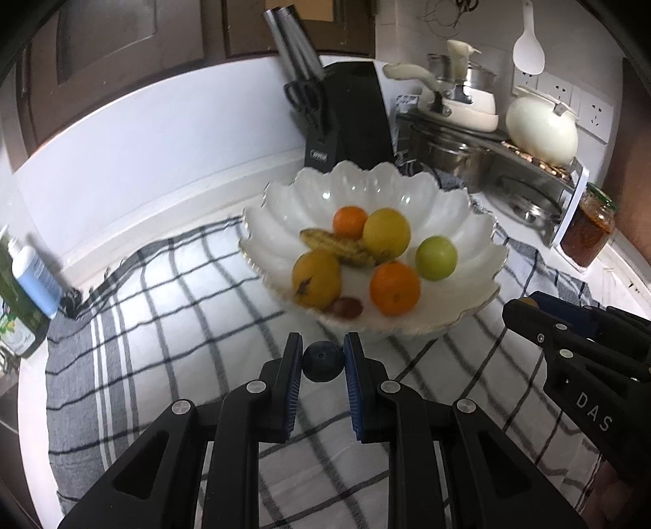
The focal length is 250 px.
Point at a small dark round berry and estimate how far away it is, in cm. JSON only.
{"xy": [322, 361], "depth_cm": 10.9}
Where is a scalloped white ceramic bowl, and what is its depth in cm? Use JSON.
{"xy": [468, 212], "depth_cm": 27.6}
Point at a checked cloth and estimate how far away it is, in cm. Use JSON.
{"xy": [171, 326], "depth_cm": 23.9}
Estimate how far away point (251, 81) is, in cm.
30.0
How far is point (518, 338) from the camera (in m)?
0.209
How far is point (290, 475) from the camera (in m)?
0.143
